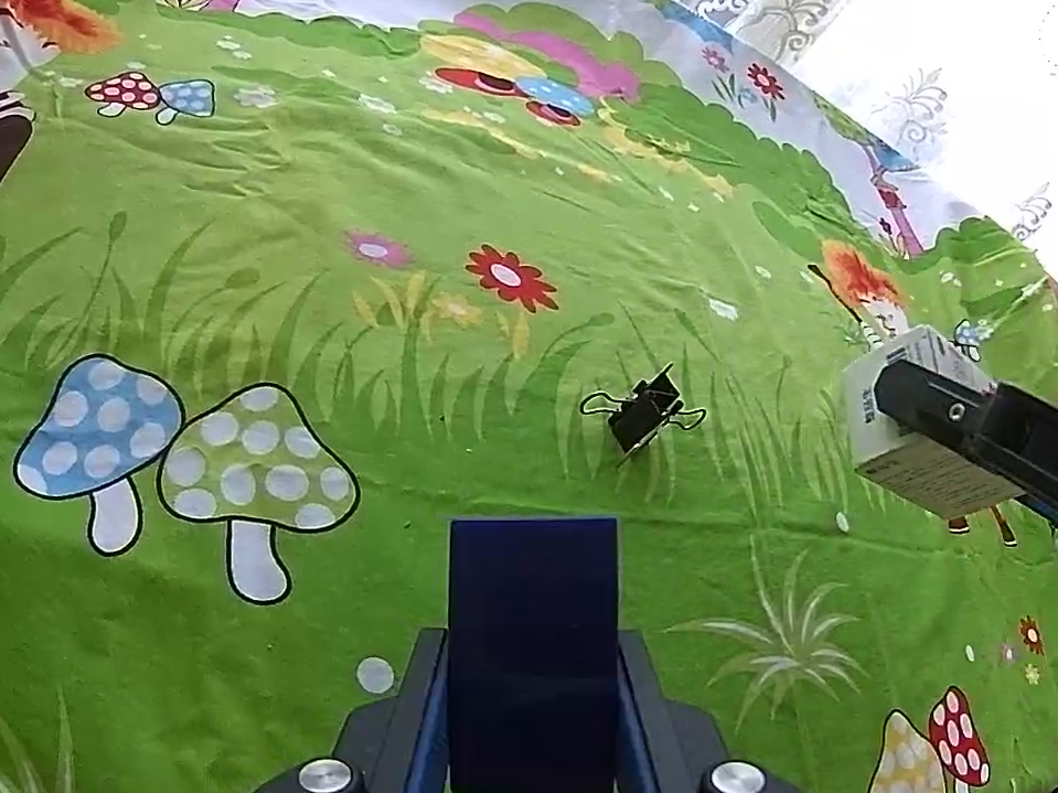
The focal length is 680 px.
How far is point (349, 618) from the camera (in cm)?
17.8
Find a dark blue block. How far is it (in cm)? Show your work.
Position in the image: (534, 586)
Endpoints: (447, 657), (617, 659)
Size in pixels = √((617 - 447)² + (659 - 657)²) = 170 px
True size ≈ 2.8 cm
Distance from the camera = focal length × true size / size in pixels = 680 × 2.8 / 170 = 11.2 cm
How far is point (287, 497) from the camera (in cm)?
18.7
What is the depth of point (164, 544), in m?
0.16
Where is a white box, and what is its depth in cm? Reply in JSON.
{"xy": [896, 457], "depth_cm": 19.4}
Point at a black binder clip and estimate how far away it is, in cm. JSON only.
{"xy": [650, 407], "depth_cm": 24.5}
